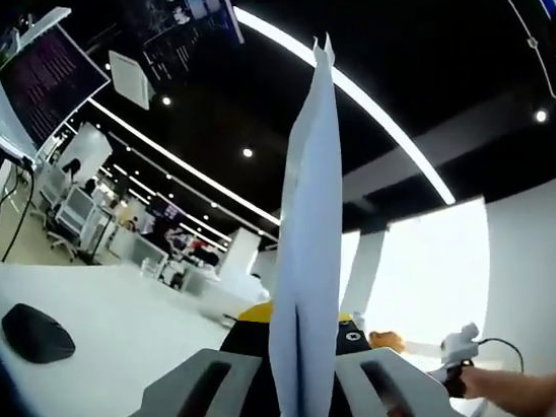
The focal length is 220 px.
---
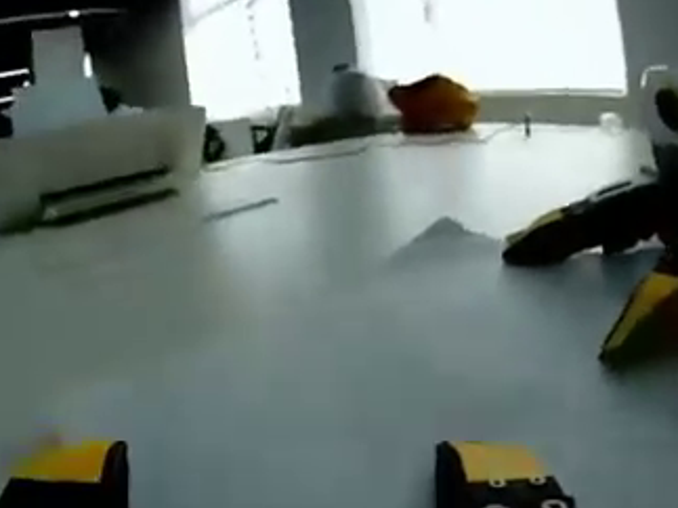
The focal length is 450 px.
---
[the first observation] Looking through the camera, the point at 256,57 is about 1.92 meters away.
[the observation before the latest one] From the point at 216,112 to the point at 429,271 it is 3.73 meters.
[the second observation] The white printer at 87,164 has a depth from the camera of 0.64 meters.
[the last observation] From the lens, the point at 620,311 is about 0.19 meters away.
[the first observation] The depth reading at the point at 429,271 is 2.20 meters.
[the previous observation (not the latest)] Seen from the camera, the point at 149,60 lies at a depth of 0.38 meters.
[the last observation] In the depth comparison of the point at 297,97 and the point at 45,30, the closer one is the point at 297,97.
